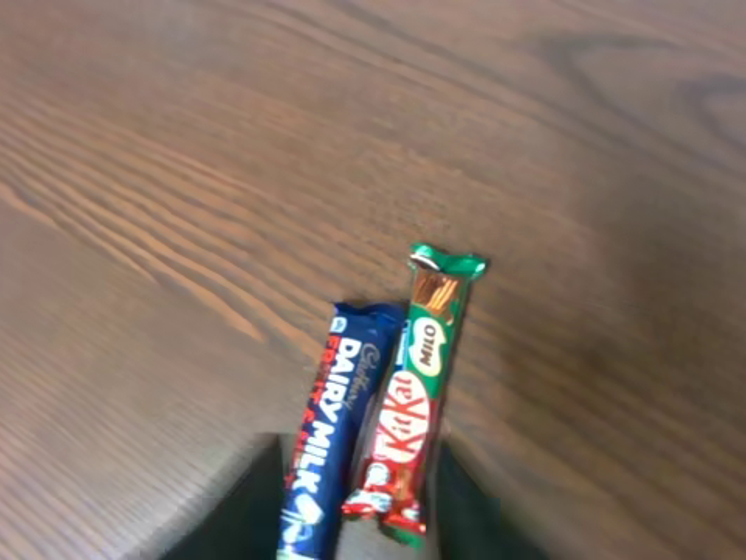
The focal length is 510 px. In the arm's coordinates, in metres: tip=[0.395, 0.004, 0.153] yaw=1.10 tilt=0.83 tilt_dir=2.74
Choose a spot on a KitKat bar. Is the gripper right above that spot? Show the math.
KitKat bar: at (415, 395)
Where the gripper would land: (376, 470)
Error right in the picture ≈ 0.019 m
Error up in the picture ≈ 0.034 m
Picture right, in the arm's axes = (cos(yaw), sin(yaw)) = (cos(1.10), sin(1.10)) = (0.454, 0.891)
Picture up, in the arm's axes = (-sin(yaw), cos(yaw)) = (-0.891, 0.454)
Move = error right · picture right + error up · picture up = 0.019 · (0.454, 0.891) + 0.034 · (-0.891, 0.454) = (-0.022, 0.032) m
New position = tip + move = (0.395, 0.004) + (-0.022, 0.032) = (0.373, 0.036) m
Distance to move = √((-0.022)² + 0.032²) = 0.039 m
Lined up (within 0.02 m)? 0.039 ≥ 0.02, so no
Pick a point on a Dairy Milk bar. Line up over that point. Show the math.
Dairy Milk bar: at (331, 428)
Where the gripper would land: (376, 470)
Error right in the picture ≈ -0.020 m
Error up in the picture ≈ 0.019 m
Picture right, in the arm's axes = (cos(yaw), sin(yaw)) = (cos(1.10), sin(1.10)) = (0.454, 0.891)
Picture up, in the arm's axes = (-sin(yaw), cos(yaw)) = (-0.891, 0.454)
Move = error right · picture right + error up · picture up = -0.020 · (0.454, 0.891) + 0.019 · (-0.891, 0.454) = (-0.026, -0.009) m
New position = tip + move = (0.395, 0.004) + (-0.026, -0.009) = (0.369, -0.005) m
Distance to move = √((-0.026)² + (-0.009)²) = 0.028 m
Lined up already (within 0.02 m)? 0.028 ≥ 0.02, so no
